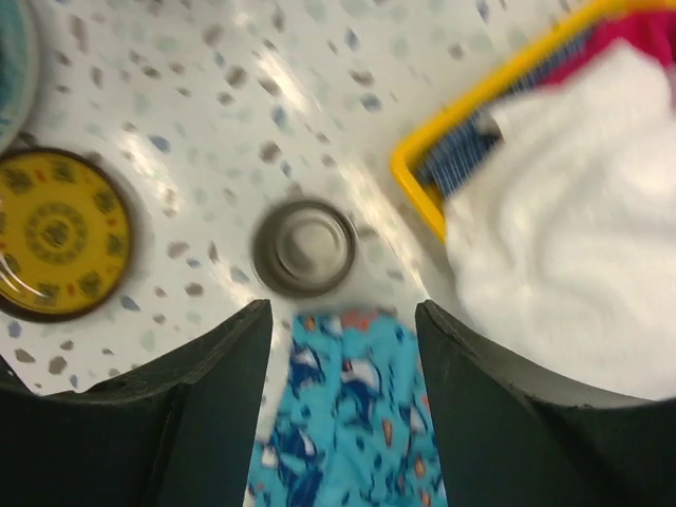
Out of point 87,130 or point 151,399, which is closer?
point 151,399

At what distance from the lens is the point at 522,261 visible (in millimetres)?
296

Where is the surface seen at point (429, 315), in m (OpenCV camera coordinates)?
(0.026, 0.017, 0.128)

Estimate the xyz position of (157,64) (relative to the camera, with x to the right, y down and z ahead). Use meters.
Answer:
(-0.165, -0.170, 0.359)

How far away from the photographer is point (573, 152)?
0.889ft

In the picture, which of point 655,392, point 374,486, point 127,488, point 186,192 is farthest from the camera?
point 186,192

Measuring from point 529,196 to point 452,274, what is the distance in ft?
0.364

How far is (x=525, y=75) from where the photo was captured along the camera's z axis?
0.312m

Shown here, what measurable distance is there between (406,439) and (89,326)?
0.301 meters

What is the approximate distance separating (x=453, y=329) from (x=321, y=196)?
10.79 inches

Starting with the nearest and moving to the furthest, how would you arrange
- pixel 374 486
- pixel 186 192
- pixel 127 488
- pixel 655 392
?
pixel 127 488 < pixel 655 392 < pixel 374 486 < pixel 186 192

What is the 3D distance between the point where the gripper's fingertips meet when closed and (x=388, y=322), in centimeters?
19.3

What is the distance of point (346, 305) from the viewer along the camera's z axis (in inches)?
14.89

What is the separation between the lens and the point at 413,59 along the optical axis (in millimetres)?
363

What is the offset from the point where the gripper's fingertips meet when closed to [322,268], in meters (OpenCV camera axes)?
(-0.020, -0.010, 0.226)

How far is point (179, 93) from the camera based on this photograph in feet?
1.185

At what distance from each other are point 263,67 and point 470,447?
35.8 cm

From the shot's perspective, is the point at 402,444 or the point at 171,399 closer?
the point at 171,399

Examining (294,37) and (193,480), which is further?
(294,37)

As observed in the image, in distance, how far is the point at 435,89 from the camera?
1.199 ft

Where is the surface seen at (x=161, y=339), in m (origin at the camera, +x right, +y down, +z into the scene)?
(-0.169, 0.073, 0.377)

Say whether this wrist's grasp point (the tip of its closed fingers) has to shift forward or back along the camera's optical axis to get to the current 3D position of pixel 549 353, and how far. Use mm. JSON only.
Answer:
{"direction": "forward", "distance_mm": 132}

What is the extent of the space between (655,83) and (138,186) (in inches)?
15.62

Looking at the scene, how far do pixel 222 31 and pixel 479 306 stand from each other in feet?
1.033

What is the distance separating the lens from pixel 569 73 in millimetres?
302

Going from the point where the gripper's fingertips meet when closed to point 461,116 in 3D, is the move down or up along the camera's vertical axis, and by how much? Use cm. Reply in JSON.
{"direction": "up", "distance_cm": 12.5}

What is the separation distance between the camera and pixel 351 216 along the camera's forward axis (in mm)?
372
